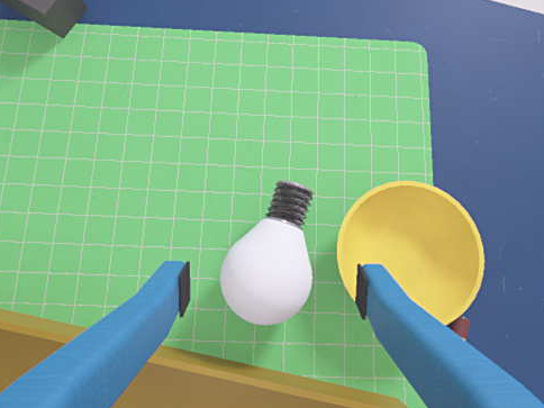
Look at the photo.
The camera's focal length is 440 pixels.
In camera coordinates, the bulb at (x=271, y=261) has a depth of 24.1 cm.
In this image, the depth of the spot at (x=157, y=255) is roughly 29.4 cm.
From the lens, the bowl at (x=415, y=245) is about 29.5 cm away.
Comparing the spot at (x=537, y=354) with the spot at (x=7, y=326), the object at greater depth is the spot at (x=537, y=354).
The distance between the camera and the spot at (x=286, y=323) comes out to 28.8 cm.
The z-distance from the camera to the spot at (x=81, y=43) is 31.8 cm.
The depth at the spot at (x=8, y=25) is 31.9 cm.
